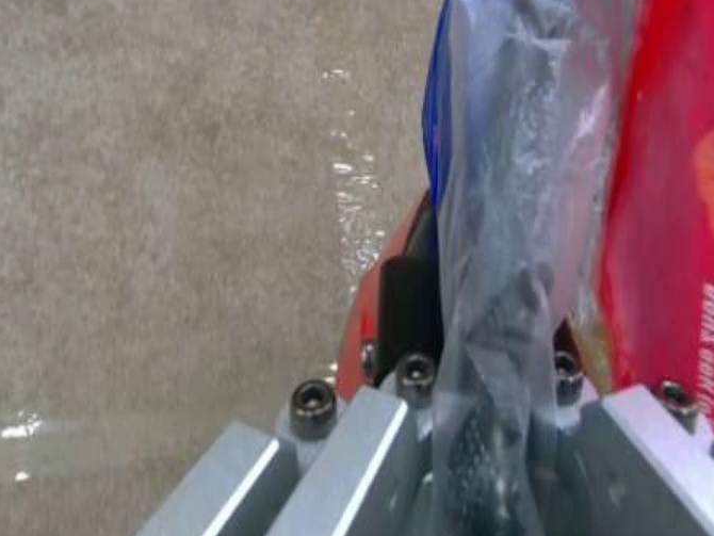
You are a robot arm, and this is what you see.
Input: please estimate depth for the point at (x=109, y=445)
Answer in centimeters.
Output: About 40.1 cm
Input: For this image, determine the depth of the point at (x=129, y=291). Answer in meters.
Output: About 0.442 m
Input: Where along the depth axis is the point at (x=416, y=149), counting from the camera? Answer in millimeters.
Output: About 550 mm
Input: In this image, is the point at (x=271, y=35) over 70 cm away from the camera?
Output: No
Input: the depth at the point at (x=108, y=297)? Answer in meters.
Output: About 0.437 m
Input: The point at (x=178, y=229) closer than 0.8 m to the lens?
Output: Yes
